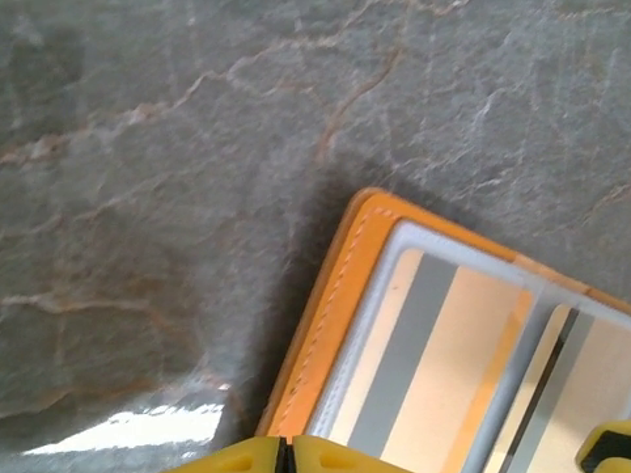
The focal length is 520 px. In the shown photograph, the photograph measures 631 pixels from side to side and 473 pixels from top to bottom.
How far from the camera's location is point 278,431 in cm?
10.6

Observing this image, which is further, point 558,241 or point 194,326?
point 558,241

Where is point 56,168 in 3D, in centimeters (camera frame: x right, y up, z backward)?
(-4.1, 1.1, -8.0)

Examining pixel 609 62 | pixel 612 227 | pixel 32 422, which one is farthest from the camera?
pixel 612 227

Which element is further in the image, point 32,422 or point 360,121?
point 360,121

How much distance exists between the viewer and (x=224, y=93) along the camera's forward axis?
93 millimetres

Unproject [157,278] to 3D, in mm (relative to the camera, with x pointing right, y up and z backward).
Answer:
(-29, -8, -94)

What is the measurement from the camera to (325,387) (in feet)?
0.357

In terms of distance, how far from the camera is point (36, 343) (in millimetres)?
85

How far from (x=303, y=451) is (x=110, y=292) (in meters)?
0.043

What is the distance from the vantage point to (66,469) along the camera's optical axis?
9.3 cm

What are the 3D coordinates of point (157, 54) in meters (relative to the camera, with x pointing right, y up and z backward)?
(-0.026, 0.030, -0.085)

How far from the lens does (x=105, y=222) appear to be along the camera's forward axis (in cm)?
8.6

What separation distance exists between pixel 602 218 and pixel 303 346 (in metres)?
0.116

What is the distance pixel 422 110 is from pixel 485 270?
0.135 feet

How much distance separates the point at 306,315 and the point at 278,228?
0.019 metres

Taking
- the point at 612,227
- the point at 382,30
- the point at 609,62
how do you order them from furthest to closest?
the point at 612,227, the point at 609,62, the point at 382,30

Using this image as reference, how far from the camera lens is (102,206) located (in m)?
0.086

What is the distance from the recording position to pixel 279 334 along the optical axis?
11.2cm

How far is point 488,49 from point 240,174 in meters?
0.068

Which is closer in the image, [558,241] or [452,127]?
[452,127]

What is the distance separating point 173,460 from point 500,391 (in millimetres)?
89

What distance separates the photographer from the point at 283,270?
108 mm
